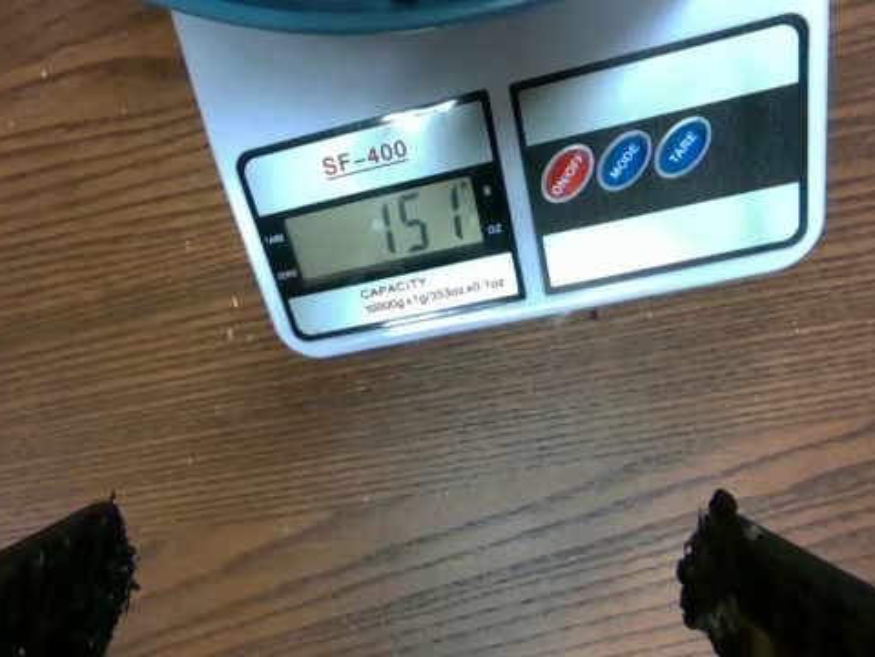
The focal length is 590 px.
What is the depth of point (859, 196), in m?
0.163
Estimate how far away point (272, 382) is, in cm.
19.8
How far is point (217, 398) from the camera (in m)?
0.202
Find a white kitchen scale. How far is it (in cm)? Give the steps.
Position in the image: (551, 157)
Endpoints: (225, 185), (824, 165)
Apparent span = √((824 − 225)² + (185 − 165)²) = 599 px
Physical span ≈ 15.4 cm
Depth = focal length × physical span / apparent span = 590 × 15.4 / 599 = 15.2 cm
